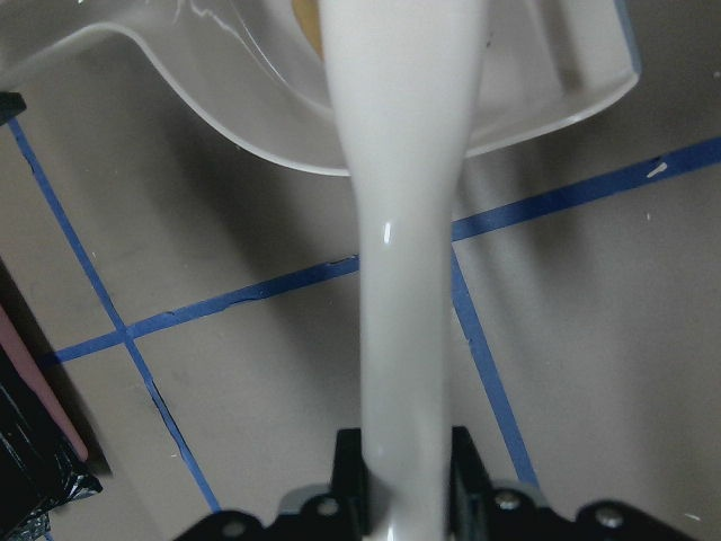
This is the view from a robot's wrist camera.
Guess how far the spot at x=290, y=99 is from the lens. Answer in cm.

25.4 centimeters

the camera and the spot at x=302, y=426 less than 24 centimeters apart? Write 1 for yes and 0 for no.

0

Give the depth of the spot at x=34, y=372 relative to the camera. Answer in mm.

402 millimeters

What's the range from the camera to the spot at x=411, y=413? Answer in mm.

126 millimeters

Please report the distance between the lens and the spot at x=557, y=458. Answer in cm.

28.0 centimeters

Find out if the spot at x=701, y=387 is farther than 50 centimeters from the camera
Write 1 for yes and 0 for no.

0

